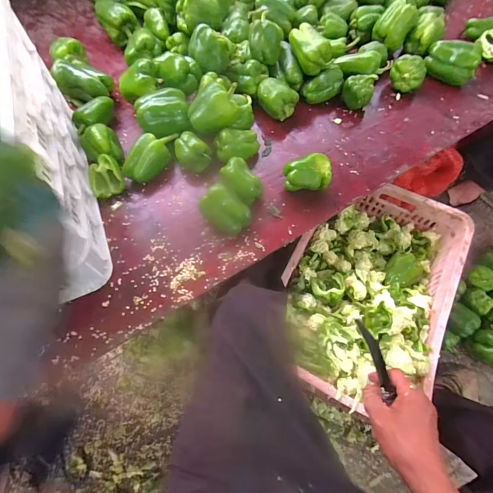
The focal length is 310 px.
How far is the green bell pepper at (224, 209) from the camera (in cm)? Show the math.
Opposite edges: (206, 191), (246, 228)
Real size ≈ 10.5 cm
Size in the image = sqrt((246 - 206)^2 + (228 - 191)^2) = 54 px
Distance from the camera = focal length * real size / size in the image = 310 * 10.5 / 54 = 60.3 cm
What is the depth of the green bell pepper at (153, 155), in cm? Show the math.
Opposite edges: (124, 175), (178, 134)
Real size ≈ 14.6 cm
Size in the image = sqrt((178 - 124)^2 + (175 - 134)^2) = 68 px
Distance from the camera = focal length * real size / size in the image = 310 * 14.6 / 68 = 66.6 cm
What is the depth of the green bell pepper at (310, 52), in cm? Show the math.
Opposite edges: (300, 24), (323, 70)
Real size ≈ 12.3 cm
Size in the image = sqrt((323 - 300)^2 + (70 - 24)^2) = 51 px
Distance from the camera = focal length * real size / size in the image = 310 * 12.3 / 51 = 74.8 cm
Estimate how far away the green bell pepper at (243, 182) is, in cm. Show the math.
Opposite edges: (226, 164), (260, 198)
Real size ≈ 9.9 cm
Size in the image = sqrt((260 - 226)^2 + (198 - 164)^2) = 48 px
Distance from the camera = focal length * real size / size in the image = 310 * 9.9 / 48 = 63.9 cm
